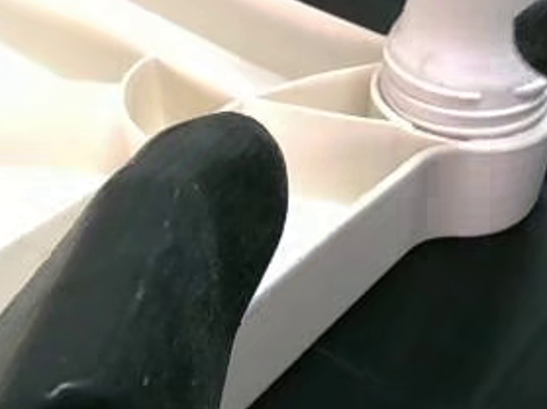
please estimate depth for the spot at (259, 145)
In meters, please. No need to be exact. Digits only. 0.10
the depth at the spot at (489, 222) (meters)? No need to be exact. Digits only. 0.21
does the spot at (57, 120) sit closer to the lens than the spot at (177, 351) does No.
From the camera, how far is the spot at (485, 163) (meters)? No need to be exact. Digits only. 0.20
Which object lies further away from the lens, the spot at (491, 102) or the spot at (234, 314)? spot at (491, 102)
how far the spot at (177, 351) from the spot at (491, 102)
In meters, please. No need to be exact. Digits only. 0.14
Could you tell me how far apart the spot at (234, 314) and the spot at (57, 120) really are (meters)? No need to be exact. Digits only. 0.16
